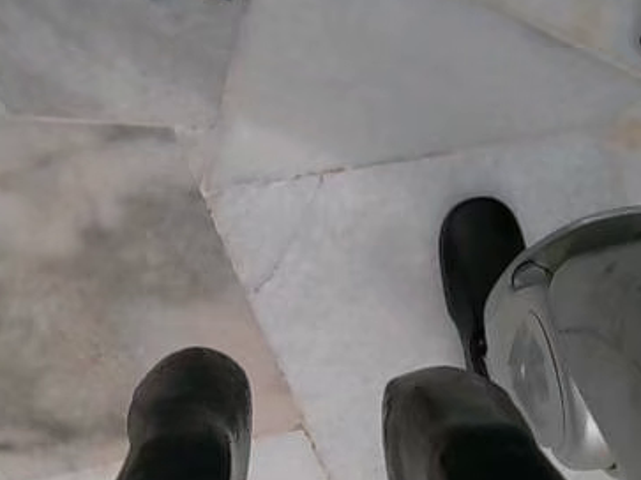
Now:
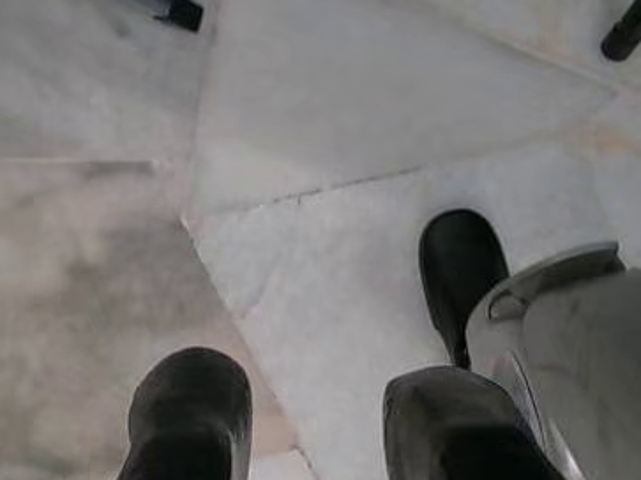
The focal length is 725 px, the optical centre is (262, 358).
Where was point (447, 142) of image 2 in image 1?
[476, 127]
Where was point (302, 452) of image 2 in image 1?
[307, 433]
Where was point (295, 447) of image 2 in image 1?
[300, 427]
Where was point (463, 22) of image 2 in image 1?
[501, 5]
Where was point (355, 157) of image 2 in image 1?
[382, 138]
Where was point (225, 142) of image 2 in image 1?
[250, 113]
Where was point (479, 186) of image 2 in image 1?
[505, 174]
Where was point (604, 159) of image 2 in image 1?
[634, 156]
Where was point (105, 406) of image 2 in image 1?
[111, 374]
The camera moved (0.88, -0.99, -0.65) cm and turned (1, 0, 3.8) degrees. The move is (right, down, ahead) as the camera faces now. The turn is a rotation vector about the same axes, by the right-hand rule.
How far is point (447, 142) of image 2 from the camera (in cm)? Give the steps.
Match in image 1: (476, 127)
Lens distortion: small
Without the rotation = (476, 127) rotated by (-1, 0, -3.8) degrees = (460, 127)
Shift in y = 127 - 142 = -15 px
Pixels from centre = 127 - 358 = -231 px
Depth = (focal length * move down - pixels from centre * move ahead) / shift = (725 * (-0.99) - (-231) * (-0.65)) / (-15) = (-717.75 - 150.15) / (-15) = -867.9 / (-15) = 57.9 cm
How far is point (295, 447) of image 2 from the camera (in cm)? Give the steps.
Match in image 1: (300, 427)
Lens distortion: small
Without the rotation = (300, 427) rotated by (-1, 0, -3.8) degrees = (305, 437)
Shift in x = 305 - 295 = 10 px
Pixels from centre = 305 - 262 = 43 px
Depth = (focal length * move right - pixels from centre * move ahead) / shift = (725 * 0.88 - 43 * (-0.65)) / 10 = (638 - (-27.95)) / 10 = 665.95 / 10 = 66.6 cm
